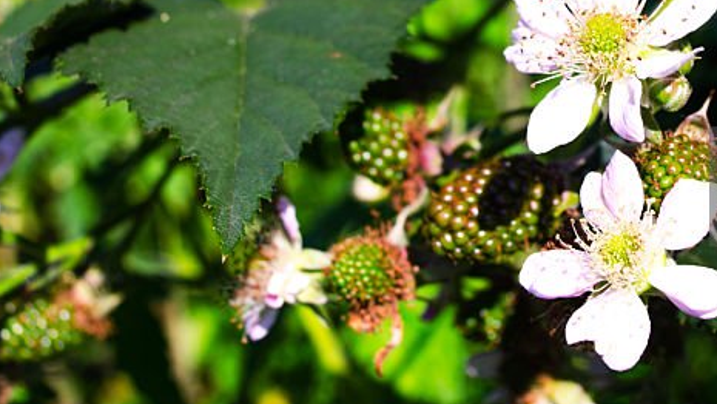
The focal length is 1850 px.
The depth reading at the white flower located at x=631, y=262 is 25.1 cm.
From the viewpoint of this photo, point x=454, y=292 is 28.5 cm away.
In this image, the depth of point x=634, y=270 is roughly 25.2 cm.
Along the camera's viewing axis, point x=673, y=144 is 25.3 cm out.
